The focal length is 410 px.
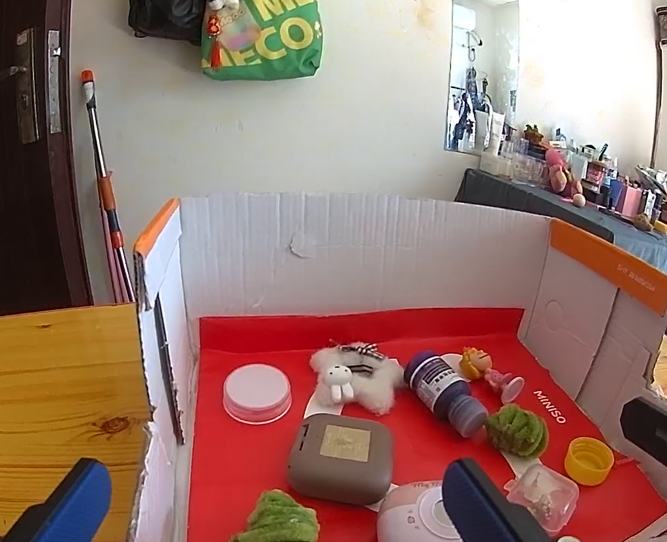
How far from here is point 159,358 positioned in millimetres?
152

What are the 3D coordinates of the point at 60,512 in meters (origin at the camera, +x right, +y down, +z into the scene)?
(-0.059, 0.051, 0.061)

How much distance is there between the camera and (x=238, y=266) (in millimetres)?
241

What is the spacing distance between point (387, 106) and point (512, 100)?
499mm

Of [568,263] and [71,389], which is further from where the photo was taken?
[568,263]

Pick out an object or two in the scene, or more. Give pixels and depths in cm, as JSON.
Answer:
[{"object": "green tote bag", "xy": [269, 32], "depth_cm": 90.8}, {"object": "wooden bench", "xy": [0, 410], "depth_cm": 18.7}, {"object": "mop handle", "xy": [102, 180], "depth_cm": 98.8}, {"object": "dark door", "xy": [0, 108], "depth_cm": 61.9}]

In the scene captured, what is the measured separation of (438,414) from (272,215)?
151 mm

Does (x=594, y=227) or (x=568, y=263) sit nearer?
(x=568, y=263)

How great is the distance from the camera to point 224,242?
0.768ft

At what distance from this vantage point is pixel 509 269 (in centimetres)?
29.4

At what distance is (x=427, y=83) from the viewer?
3.994ft

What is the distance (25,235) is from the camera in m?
0.743

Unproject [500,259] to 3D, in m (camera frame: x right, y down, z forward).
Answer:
(0.127, -0.013, 0.289)

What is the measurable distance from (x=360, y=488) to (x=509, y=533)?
9.6cm

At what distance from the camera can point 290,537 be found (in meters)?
0.114

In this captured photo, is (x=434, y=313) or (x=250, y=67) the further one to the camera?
(x=250, y=67)

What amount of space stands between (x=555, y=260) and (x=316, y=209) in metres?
0.188

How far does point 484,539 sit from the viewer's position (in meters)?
0.074
